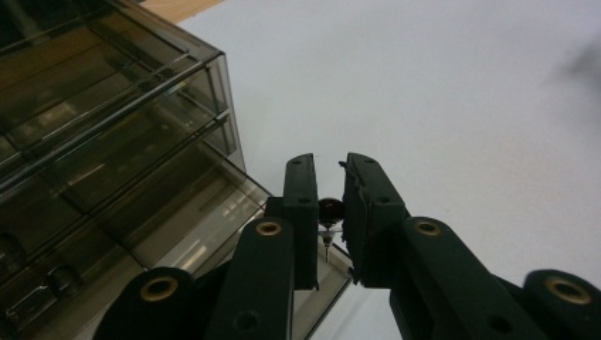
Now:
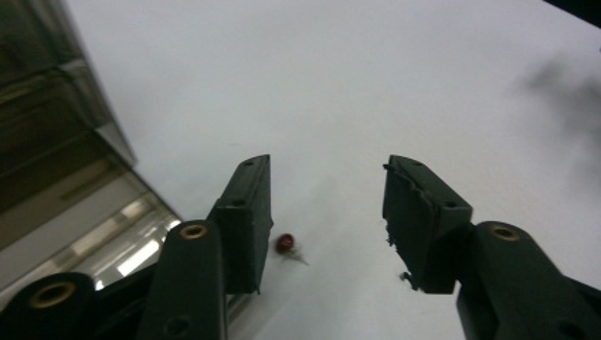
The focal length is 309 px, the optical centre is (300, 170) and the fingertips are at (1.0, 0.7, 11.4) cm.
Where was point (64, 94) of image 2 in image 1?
[216, 135]
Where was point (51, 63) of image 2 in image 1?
[214, 115]
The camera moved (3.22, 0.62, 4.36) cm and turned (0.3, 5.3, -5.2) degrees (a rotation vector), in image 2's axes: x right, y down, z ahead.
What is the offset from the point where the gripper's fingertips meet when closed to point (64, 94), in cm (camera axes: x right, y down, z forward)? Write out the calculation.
Match in image 1: (216, 135)
Lens distortion: small
Corrected for the turn = (216, 135) rotated by (-0.3, -5.3, 5.2) degrees = (188, 127)
Shift in x = 188 - 64 = 124 px
Pixels from centre = 188 - 300 = -112 px
Depth = (focal length * move right - pixels from centre * move ahead) / shift = (309 * 3.22 - (-112) * 4.36) / 124 = (994.98 - (-488.32)) / 124 = 1483.3 / 124 = 12.0 cm
Right of the camera = (x - centre x) * depth / focal length = (64 - 300) * 12.0 / 309 = -9.2 cm
Down from the camera = (y - centre y) * depth / focal length = (94 - 170) * 12.0 / 309 = -3.0 cm
From the fingertips = (right, down, depth) - fingertips = (-9.2, -3.0, 12.0) - (1.0, 0.7, 11.4) = (-10.2, -3.7, 0.6) cm
Would the fingertips close on that exact spot? no
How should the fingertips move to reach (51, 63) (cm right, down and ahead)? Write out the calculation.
Match in image 1: (214, 115)
Lens distortion: small
Corrected for the turn = (214, 115) rotated by (-0.3, -5.3, 5.2) degrees = (188, 106)
Shift in x = 188 - 51 = 137 px
Pixels from centre = 188 - 300 = -112 px
Depth = (focal length * move right - pixels from centre * move ahead) / shift = (309 * 3.22 - (-112) * 4.36) / 137 = (994.98 - (-488.32)) / 137 = 1483.3 / 137 = 10.8 cm
Right of the camera = (x - centre x) * depth / focal length = (51 - 300) * 10.8 / 309 = -8.7 cm
Down from the camera = (y - centre y) * depth / focal length = (63 - 170) * 10.8 / 309 = -3.7 cm
From the fingertips = (right, down, depth) - fingertips = (-8.7, -3.7, 10.8) - (1.0, 0.7, 11.4) = (-9.7, -4.4, -0.6) cm
Would the fingertips close on that exact spot? no
